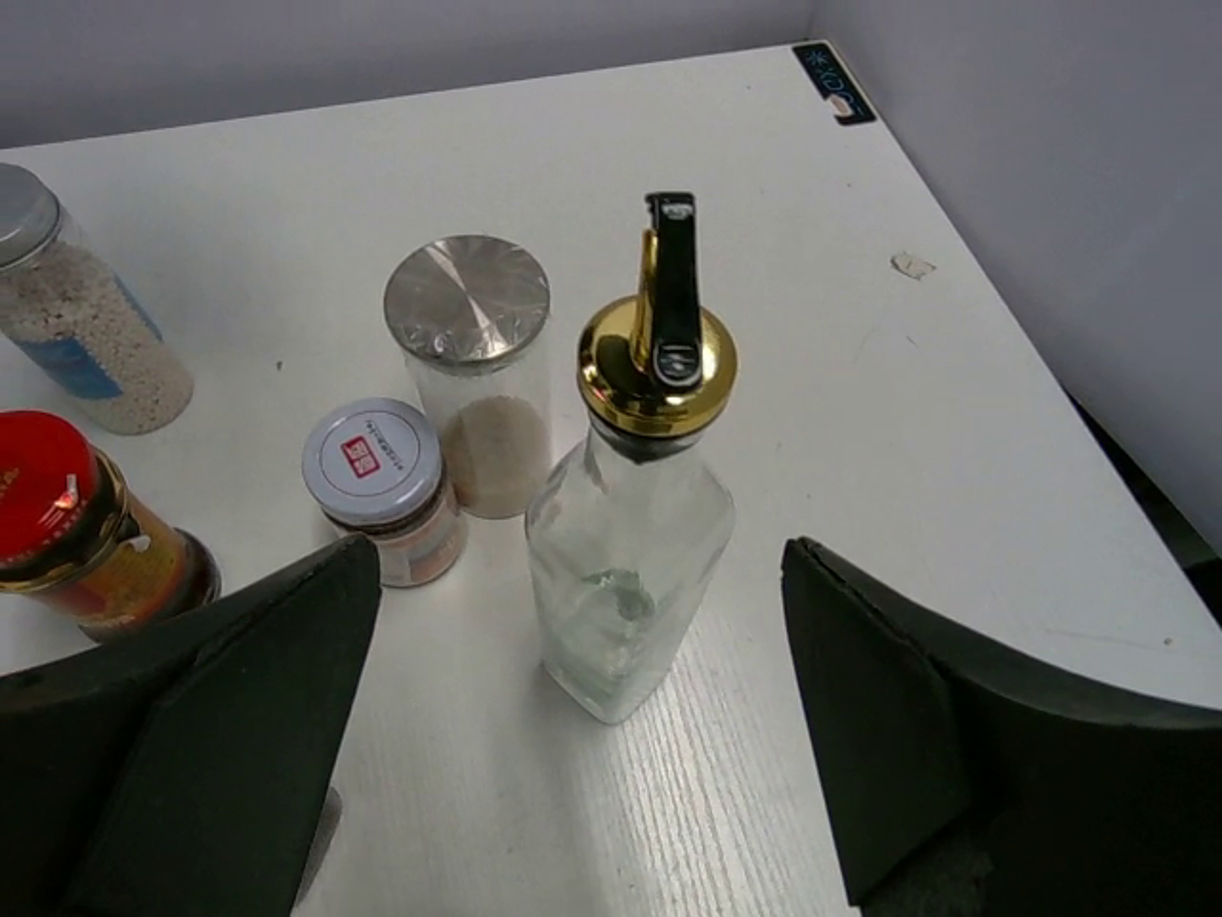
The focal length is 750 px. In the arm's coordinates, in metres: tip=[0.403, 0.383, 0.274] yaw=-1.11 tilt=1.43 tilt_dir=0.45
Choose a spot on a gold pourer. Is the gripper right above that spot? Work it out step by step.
Gold pourer: pixel (631, 554)
Where the gripper would land: (563, 771)
Error right in the picture ≈ 0.016 m
Error up in the picture ≈ 0.029 m
Picture right, in the arm's axes = (cos(yaw), sin(yaw)) = (cos(-1.11), sin(-1.11)) = (0.445, -0.896)
Picture up, in the arm's axes = (-sin(yaw), cos(yaw)) = (0.896, 0.445)
Move = error right × picture right + error up × picture up = 0.016 × (0.445, -0.896) + 0.029 × (0.896, 0.445) = (0.033, -0.001) m
New position = tip + move = (0.403, 0.383) + (0.033, -0.001) = (0.436, 0.382) m
Distance to move = √(0.033² + (-0.001)²) = 0.033 m
Lined up (within 0.02 m)? 0.033 ≥ 0.02, so no
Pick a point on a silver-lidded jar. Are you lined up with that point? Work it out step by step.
Silver-lidded jar: pixel (472, 363)
Where the gripper would land: (563, 771)
Error right in the picture ≈ -0.044 m
Error up in the picture ≈ 0.126 m
Picture right, in the arm's axes = (cos(yaw), sin(yaw)) = (cos(-1.11), sin(-1.11)) = (0.445, -0.896)
Picture up, in the arm's axes = (-sin(yaw), cos(yaw)) = (0.896, 0.445)
Move = error right × picture right + error up × picture up = -0.044 × (0.445, -0.896) + 0.126 × (0.896, 0.445) = (0.093, 0.095) m
New position = tip + move = (0.403, 0.383) + (0.093, 0.095) = (0.496, 0.478) m
Distance to move = √(0.093² + 0.095²) = 0.133 m
Lined up (within 0.02 m)? 0.133 ≥ 0.02, so no
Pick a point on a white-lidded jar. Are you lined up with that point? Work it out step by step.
White-lidded jar: pixel (377, 488)
Where the gripper would land: (563, 771)
Error right in the picture ≈ -0.087 m
Error up in the picture ≈ 0.099 m
Picture right, in the arm's axes = (cos(yaw), sin(yaw)) = (cos(-1.11), sin(-1.11)) = (0.445, -0.896)
Picture up, in the arm's axes = (-sin(yaw), cos(yaw)) = (0.896, 0.445)
Move = error right × picture right + error up × picture up = -0.087 × (0.445, -0.896) + 0.099 × (0.896, 0.445) = (0.050, 0.122) m
New position = tip + move = (0.403, 0.383) + (0.050, 0.122) = (0.453, 0.505) m
Distance to move = √(0.050² + 0.122²) = 0.132 m
Lined up (within 0.02 m)? 0.132 ≥ 0.02, so no
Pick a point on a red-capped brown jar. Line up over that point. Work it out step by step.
Red-capped brown jar: pixel (67, 526)
Where the gripper would land: (563, 771)
Error right in the picture ≈ -0.191 m
Error up in the picture ≈ 0.061 m
Picture right, in the arm's axes = (cos(yaw), sin(yaw)) = (cos(-1.11), sin(-1.11)) = (0.445, -0.896)
Picture up, in the arm's axes = (-sin(yaw), cos(yaw)) = (0.896, 0.445)
Move = error right × picture right + error up × picture up = -0.191 × (0.445, -0.896) + 0.061 × (0.896, 0.445) = (-0.030, 0.198) m
New position = tip + move = (0.403, 0.383) + (-0.030, 0.198) = (0.373, 0.581) m
Distance to move = √((-0.030)² + 0.198²) = 0.200 m
Lined up already (within 0.02 m)? 0.200 ≥ 0.02, so no
